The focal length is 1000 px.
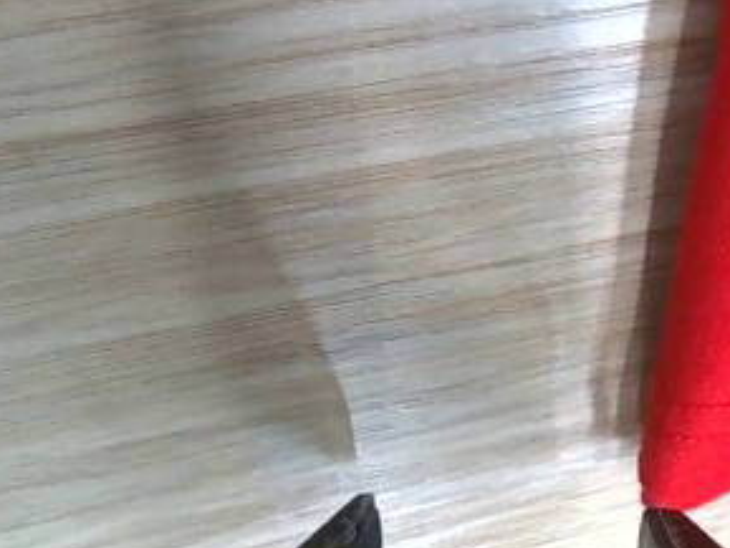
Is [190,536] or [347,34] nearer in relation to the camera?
[347,34]

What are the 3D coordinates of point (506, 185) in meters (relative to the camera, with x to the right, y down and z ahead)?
(0.019, -0.012, 0.135)

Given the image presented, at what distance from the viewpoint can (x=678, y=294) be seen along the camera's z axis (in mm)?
140

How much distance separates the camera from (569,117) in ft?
0.432

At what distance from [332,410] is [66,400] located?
36 mm

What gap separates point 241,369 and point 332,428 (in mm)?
18

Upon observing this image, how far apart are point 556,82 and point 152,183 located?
2.03 inches

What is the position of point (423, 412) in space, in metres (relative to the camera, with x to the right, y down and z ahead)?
(0.009, 0.021, 0.152)

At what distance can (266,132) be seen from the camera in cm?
12.6

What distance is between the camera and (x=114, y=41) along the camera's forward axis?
0.118m

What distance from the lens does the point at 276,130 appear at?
126mm

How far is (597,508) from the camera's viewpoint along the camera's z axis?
0.562 feet

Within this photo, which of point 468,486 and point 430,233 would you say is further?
point 468,486

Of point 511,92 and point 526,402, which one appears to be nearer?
point 511,92

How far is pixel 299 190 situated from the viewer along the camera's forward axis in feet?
0.428

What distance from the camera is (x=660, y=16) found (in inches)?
4.99

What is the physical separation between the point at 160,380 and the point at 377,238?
35 millimetres

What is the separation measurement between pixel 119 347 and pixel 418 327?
40 millimetres

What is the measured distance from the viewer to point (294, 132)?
0.415 feet

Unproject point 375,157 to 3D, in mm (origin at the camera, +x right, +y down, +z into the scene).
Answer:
(2, -14, 130)

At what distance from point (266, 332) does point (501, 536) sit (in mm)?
61
